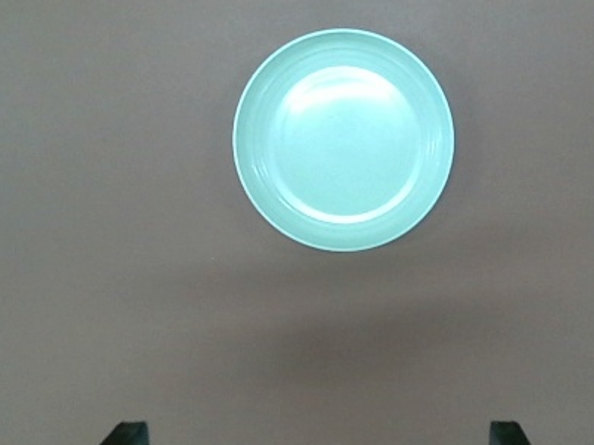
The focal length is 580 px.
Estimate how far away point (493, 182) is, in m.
0.545
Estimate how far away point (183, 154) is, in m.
0.540
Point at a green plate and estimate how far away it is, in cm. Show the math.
Location: (344, 136)
Opposite edges: (265, 62), (421, 217)
Span in the image = sqrt((421 - 265)**2 + (217 - 62)**2) = 220 px
True span ~ 19.6 cm
Distance from the camera = focal length * true span / span in the image = 580 * 19.6 / 220 = 51.7 cm
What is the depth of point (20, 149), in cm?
53.9
